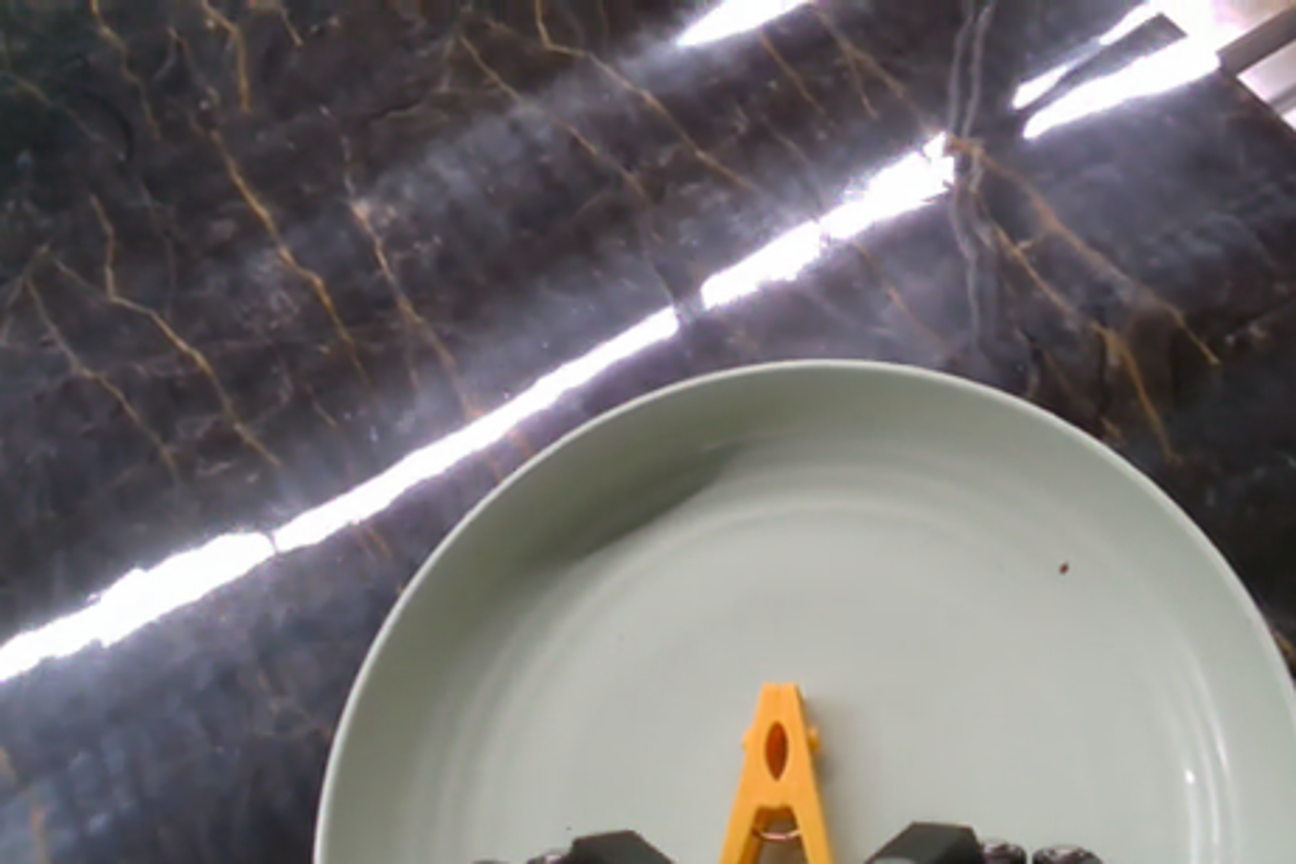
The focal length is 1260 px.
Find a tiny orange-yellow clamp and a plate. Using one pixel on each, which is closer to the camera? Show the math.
Tiny orange-yellow clamp: at (775, 789), depth ~ 26.6 cm
Plate: at (837, 528), depth ~ 29.8 cm
Compare the depths: 26.6 < 29.8
Closer to the camera: tiny orange-yellow clamp
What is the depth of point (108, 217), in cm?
38.2
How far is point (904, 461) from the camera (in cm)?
29.5
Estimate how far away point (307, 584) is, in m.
0.32
